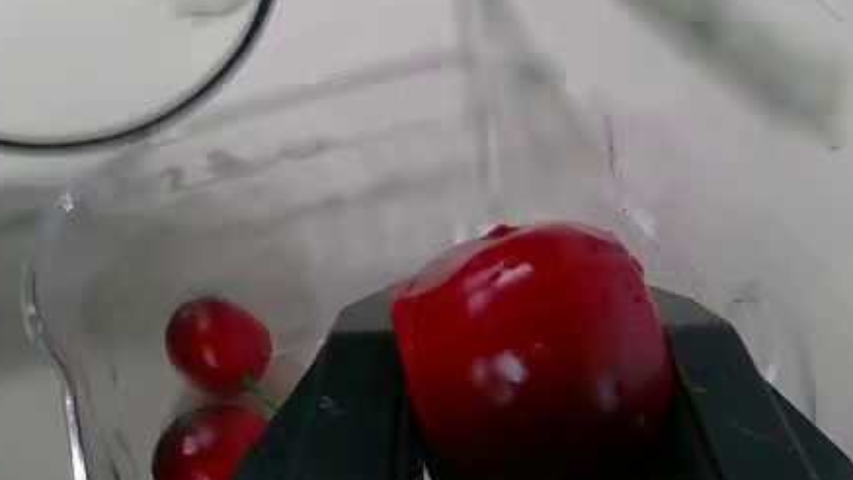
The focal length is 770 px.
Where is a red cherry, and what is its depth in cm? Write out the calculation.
Location: (217, 342)
Opposite edges: (180, 307), (255, 381)
Size in the image = √((255 − 180)² + (381 − 307)²) = 105 px
Actual size ≈ 3.1 cm
Distance = focal length × actual size ÷ size in the image = 770 × 3.1 ÷ 105 = 22.7 cm
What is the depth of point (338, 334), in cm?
7.9
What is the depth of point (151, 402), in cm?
23.9
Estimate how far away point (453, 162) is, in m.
0.293
